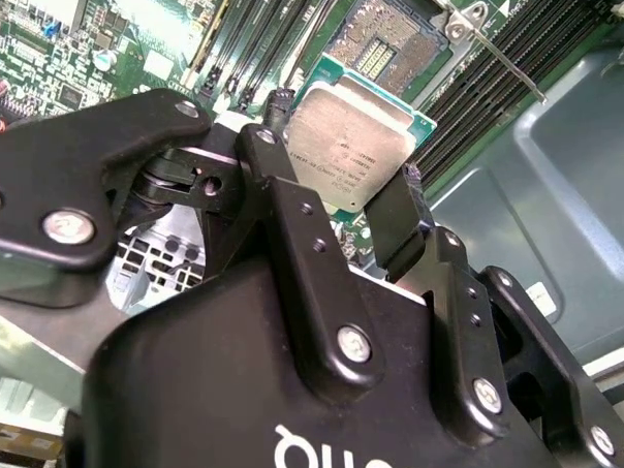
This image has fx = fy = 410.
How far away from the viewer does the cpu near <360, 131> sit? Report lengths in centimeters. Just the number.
14.0
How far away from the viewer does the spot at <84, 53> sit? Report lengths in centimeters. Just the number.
21.5
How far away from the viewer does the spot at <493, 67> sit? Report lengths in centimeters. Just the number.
21.7
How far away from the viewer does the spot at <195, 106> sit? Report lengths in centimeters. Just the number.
11.2
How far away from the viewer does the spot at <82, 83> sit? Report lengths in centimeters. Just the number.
22.6
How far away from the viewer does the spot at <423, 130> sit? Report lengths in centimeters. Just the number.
14.8
